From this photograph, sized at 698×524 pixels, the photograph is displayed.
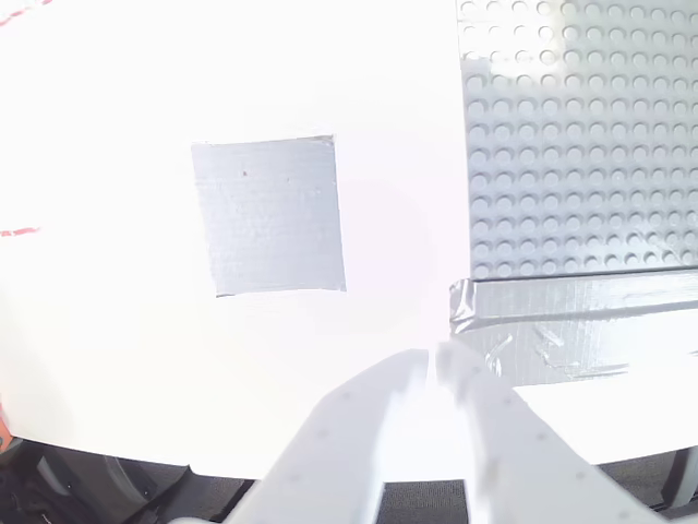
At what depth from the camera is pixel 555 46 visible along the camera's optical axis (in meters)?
0.173

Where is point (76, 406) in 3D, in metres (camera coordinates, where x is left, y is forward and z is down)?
(0.154, 0.251, 0.084)

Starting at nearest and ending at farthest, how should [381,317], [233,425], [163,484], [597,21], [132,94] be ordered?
[597,21]
[132,94]
[381,317]
[233,425]
[163,484]

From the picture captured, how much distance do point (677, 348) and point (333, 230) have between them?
147mm

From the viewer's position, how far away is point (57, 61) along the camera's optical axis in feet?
0.603

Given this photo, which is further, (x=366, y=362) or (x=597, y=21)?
(x=366, y=362)

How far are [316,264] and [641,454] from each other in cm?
17.4

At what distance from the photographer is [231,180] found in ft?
0.658

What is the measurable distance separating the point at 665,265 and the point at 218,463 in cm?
21.4

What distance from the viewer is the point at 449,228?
20.2 centimetres

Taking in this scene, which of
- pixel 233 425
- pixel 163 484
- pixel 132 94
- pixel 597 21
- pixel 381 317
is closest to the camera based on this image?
pixel 597 21

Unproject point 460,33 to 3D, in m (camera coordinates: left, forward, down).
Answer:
(-0.024, 0.175, -0.064)

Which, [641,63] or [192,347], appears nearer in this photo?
[641,63]

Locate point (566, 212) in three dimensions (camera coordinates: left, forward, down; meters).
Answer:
(-0.063, 0.195, -0.009)

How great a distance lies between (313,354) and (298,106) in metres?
0.095

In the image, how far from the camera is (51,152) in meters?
0.199

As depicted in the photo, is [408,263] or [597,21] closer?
[597,21]

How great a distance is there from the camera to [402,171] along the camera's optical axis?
0.196 m

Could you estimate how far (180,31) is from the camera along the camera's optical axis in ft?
0.589

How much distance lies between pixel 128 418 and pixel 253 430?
66 mm

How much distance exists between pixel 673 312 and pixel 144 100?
8.40 inches

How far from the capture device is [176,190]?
20.3 cm

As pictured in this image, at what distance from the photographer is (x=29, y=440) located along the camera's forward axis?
27.2 cm
